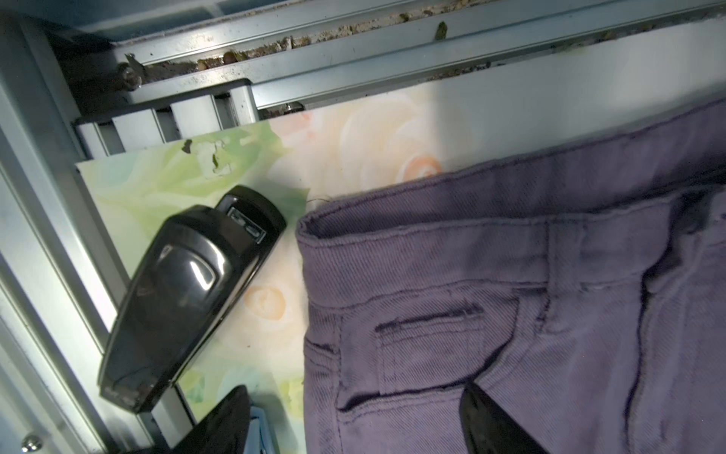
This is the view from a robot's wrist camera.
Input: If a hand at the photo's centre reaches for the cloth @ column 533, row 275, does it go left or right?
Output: right
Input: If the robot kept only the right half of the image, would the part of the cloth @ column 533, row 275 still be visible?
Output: yes
